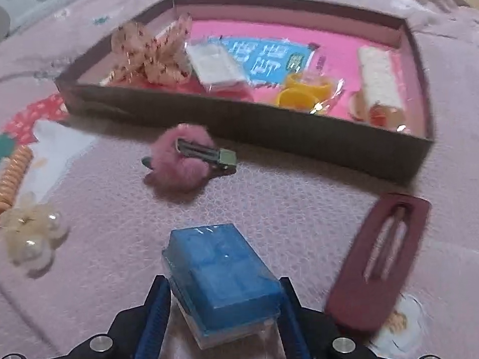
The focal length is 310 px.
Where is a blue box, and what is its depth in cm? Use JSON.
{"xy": [228, 295], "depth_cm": 9.6}
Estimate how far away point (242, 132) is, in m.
0.198
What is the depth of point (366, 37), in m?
0.287
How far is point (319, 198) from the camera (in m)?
0.173
